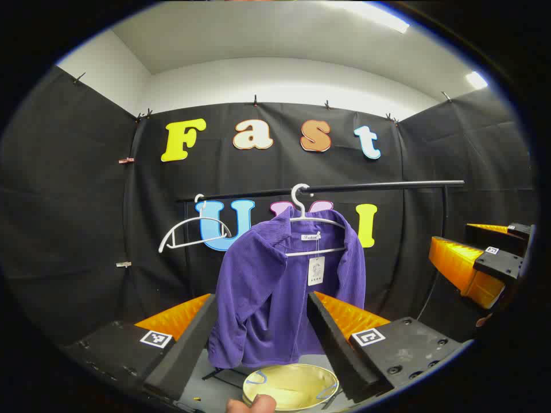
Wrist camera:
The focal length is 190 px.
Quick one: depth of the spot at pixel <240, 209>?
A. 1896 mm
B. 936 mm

B

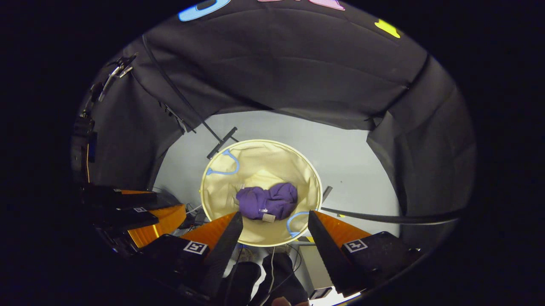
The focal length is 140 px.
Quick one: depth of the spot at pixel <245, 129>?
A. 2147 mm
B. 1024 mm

B

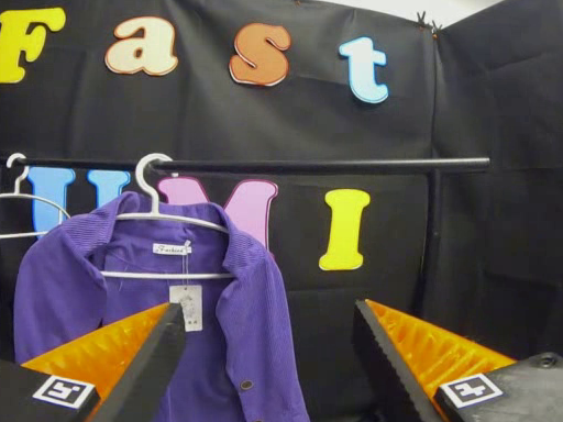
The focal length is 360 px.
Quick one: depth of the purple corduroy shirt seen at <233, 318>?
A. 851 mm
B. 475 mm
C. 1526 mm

B

